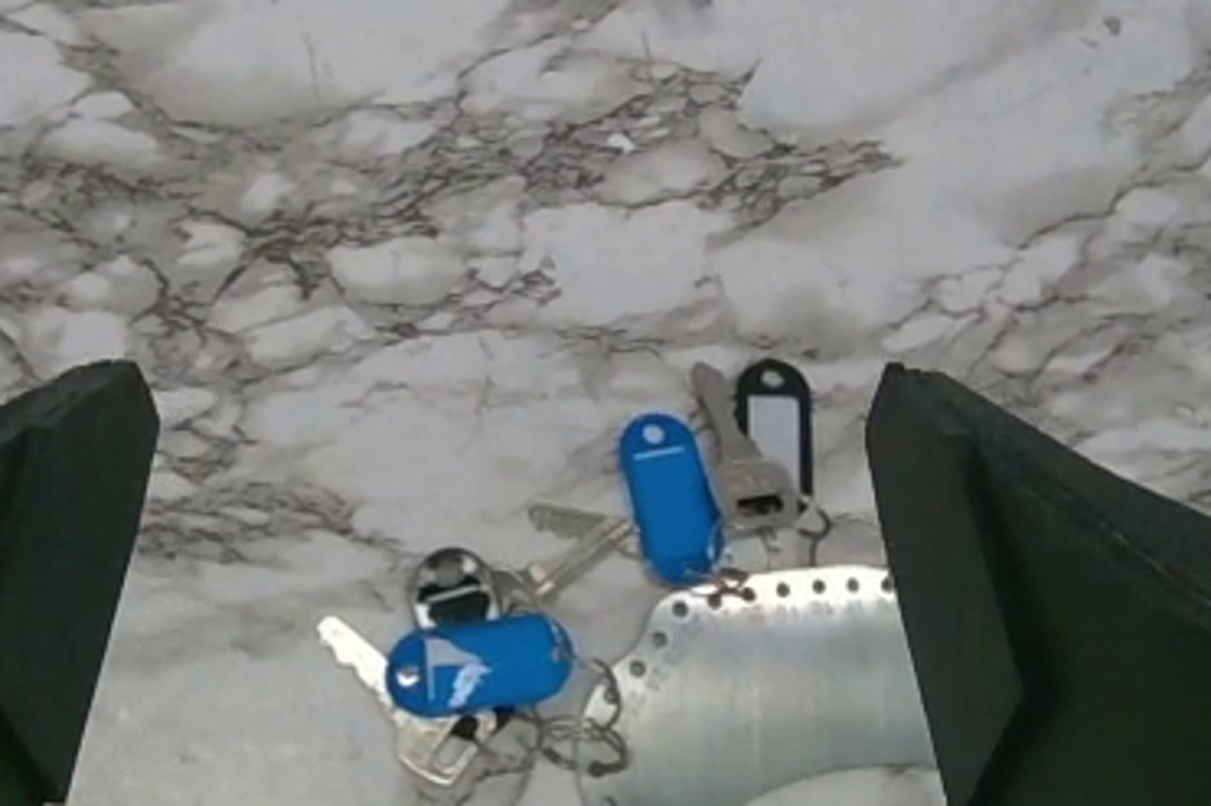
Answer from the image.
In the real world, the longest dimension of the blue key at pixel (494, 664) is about 1.8 inches.
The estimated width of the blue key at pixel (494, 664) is 0.8 inches.
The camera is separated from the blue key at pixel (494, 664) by 12.6 inches.
